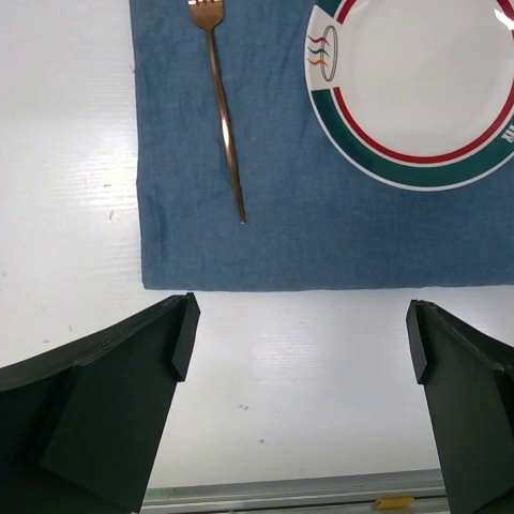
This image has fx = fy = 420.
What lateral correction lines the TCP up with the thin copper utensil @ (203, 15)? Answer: left by 8.5 centimeters
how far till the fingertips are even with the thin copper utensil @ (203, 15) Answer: ~27.4 centimeters
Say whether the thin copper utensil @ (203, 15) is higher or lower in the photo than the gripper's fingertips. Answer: higher
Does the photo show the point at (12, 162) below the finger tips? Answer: no
